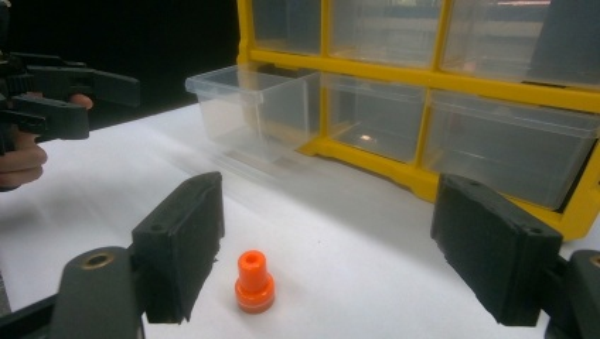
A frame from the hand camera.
the surface at <272, 125> to the surface at <304, 44> straight line (cm): 11
the surface at <500, 181> to the surface at <347, 143> straight line (cm): 16
the surface at <569, 110> to the surface at <561, 276> straight line (cm): 21
the surface at <259, 233> range from camera (cm): 27
